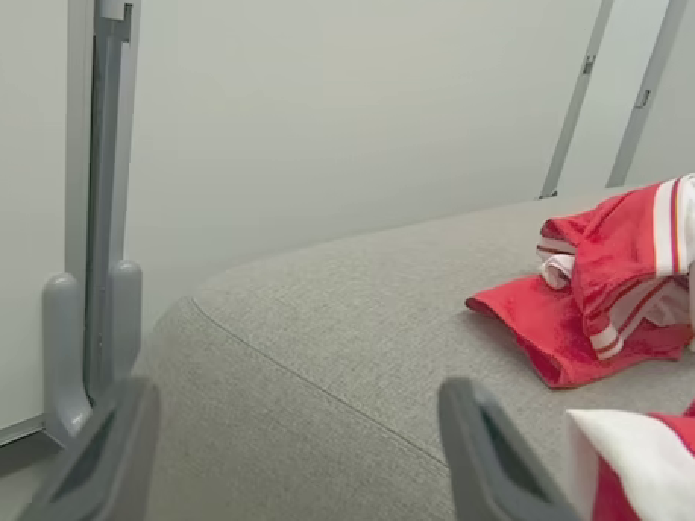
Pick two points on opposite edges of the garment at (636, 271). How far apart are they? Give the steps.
True size ≈ 10.6 cm
Opposite edges: (623, 194), (652, 357)
Size in the image = √((652 − 623)² + (357 − 194)²) = 166 px
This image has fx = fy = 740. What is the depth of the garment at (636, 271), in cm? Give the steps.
Distance from the camera = focal length × true size / size in the image = 740 × 10.6 / 166 = 47.3 cm
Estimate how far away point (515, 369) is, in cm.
44.3
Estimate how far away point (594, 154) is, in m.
1.424
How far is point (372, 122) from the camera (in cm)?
101.1
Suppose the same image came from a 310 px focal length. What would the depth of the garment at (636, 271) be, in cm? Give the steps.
Distance from the camera = focal length × true size / size in the image = 310 × 10.6 / 166 = 19.8 cm
